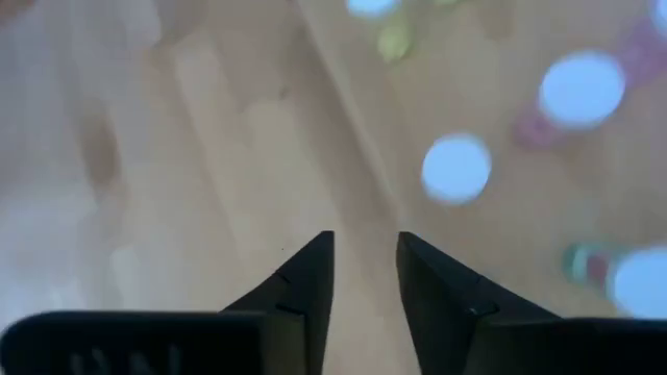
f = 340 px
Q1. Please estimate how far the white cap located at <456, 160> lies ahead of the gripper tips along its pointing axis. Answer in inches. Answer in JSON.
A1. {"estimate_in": 1.5}

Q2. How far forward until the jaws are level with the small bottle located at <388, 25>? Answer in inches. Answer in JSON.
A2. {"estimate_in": 5.5}

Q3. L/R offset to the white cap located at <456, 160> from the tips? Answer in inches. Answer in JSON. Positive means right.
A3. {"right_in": 1.5}

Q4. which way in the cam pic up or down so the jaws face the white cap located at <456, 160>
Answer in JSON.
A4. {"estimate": "up"}

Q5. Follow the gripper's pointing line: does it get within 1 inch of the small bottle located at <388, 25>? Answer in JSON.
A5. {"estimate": false}

